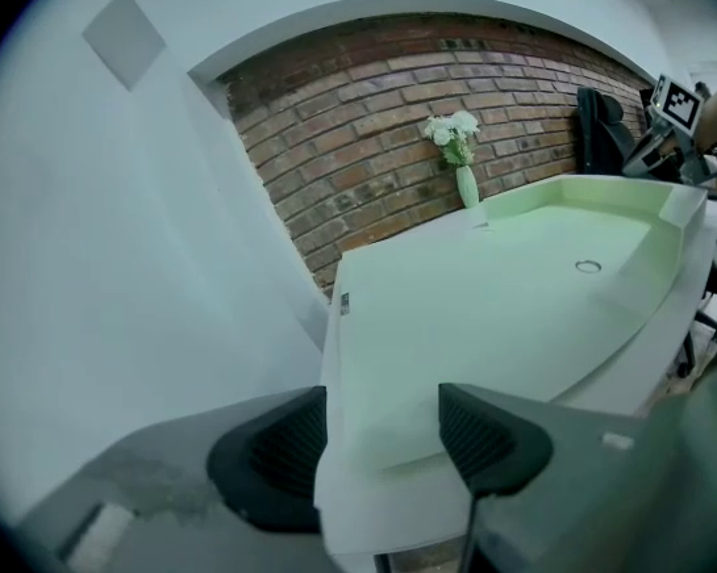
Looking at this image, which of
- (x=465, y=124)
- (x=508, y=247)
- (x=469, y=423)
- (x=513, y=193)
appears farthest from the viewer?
(x=465, y=124)

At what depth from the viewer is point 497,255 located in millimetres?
180

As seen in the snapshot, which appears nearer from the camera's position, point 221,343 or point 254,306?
point 221,343

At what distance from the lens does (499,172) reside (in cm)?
51.8

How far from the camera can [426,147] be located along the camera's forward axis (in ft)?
1.617

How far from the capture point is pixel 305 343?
47.2 centimetres

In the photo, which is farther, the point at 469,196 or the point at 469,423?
the point at 469,196

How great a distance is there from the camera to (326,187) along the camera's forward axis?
1.727 ft

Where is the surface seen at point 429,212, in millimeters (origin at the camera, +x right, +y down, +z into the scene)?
(216, -231, 564)

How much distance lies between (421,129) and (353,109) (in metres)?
0.204

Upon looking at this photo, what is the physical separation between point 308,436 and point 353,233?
21.81 inches

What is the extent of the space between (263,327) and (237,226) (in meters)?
0.213

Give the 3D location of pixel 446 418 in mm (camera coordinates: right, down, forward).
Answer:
(39, 61, 75)

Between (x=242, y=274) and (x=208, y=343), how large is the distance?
6.00 inches

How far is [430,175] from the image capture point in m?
0.524

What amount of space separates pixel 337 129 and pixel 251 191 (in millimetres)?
285

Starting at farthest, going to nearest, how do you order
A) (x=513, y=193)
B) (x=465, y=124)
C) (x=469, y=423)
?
(x=465, y=124) > (x=513, y=193) > (x=469, y=423)

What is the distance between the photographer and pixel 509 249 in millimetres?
180

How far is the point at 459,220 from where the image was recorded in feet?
1.519

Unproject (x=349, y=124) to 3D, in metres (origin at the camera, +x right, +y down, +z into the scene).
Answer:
(-0.035, -0.452, 0.464)

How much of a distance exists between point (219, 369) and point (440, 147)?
29.29 inches

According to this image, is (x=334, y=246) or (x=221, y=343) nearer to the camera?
(x=221, y=343)

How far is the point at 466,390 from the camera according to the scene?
0.228 feet
